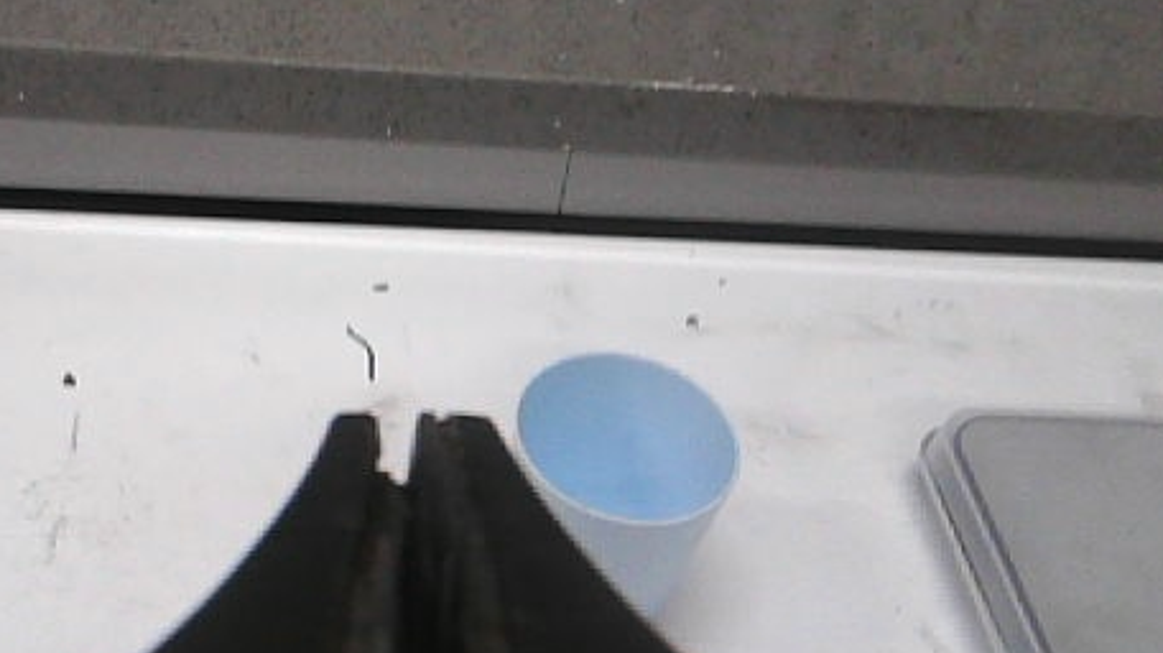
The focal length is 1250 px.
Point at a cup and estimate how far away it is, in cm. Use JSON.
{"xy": [631, 447], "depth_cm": 46.5}
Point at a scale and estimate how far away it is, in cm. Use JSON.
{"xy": [1095, 529], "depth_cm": 45.8}
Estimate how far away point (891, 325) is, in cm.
59.5
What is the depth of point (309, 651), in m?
0.077
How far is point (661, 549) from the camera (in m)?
0.403
